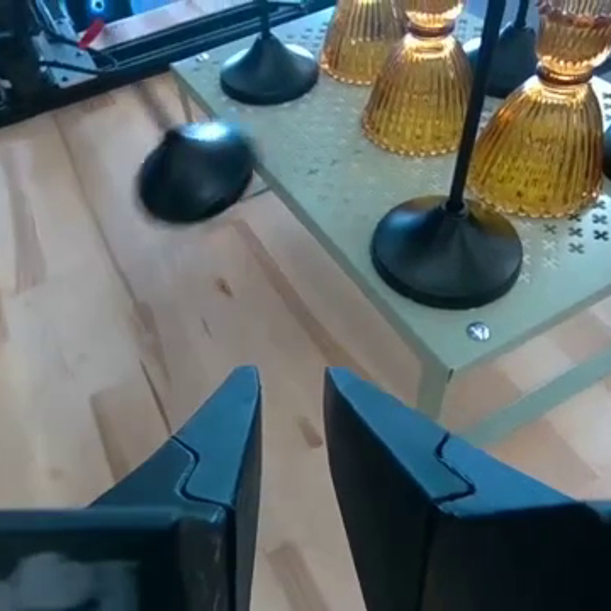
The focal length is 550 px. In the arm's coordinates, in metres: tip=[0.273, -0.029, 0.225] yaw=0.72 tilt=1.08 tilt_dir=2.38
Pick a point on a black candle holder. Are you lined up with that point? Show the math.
Black candle holder: at (270, 73)
Spot straight below the gripper: below the picture
Gap right in the picture: about -0.013 m
Gap up in the picture: about 0.296 m
Picture right, in the arm's axes = (cos(yaw), sin(yaw)) = (cos(0.72), sin(0.72)) = (0.752, 0.659)
Picture up, in the arm's axes = (-sin(yaw), cos(yaw)) = (-0.659, 0.752)
Move = gap right * picture right + gap up * picture up = -0.013 * (0.752, 0.659) + 0.296 * (-0.659, 0.752) = (-0.205, 0.214) m
Goal = tip + move = (0.273, -0.029) + (-0.205, 0.214) = (0.068, 0.185) m
Distance to move = sqrt((-0.205)^2 + 0.214^2) = 0.296 m
Lined up (within 0.02 m)? 0.296 >= 0.02, so no
